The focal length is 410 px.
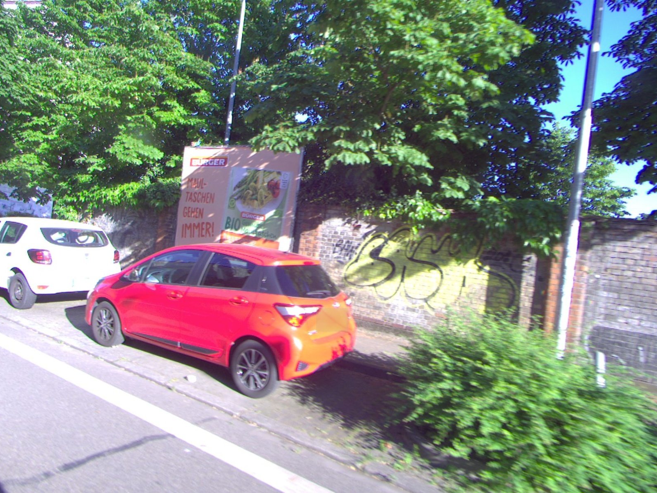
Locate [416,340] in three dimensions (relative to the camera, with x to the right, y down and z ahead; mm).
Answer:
(1526, 1576, 7063)

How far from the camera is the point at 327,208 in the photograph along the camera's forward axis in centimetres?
817

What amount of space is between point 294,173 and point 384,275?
9.60 feet

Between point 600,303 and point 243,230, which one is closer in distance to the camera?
point 600,303

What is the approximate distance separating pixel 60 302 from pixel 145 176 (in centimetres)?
520

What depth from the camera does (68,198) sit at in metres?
12.3

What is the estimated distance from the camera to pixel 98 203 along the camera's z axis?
38.9 ft

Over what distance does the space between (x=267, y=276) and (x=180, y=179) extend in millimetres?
7082

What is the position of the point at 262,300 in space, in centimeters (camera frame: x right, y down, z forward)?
(-70, 56, 426)

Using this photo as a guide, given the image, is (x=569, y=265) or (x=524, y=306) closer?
(x=569, y=265)

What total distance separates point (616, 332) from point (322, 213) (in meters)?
5.14

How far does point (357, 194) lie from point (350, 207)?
288 mm

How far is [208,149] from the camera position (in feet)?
32.8

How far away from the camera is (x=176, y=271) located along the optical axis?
5086 millimetres

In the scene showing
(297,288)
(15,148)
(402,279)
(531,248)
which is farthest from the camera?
(15,148)

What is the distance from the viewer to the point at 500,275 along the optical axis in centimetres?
652

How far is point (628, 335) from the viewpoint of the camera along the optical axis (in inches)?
224

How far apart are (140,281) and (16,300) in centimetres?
352

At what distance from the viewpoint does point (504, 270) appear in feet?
21.3

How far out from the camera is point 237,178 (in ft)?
30.9

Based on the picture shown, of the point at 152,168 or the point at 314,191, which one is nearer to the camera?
the point at 314,191

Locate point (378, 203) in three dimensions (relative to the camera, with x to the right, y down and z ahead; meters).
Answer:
(0.92, -0.77, 7.57)

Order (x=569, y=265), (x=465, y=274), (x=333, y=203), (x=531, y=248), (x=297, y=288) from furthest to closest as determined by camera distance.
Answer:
1. (x=333, y=203)
2. (x=465, y=274)
3. (x=531, y=248)
4. (x=569, y=265)
5. (x=297, y=288)
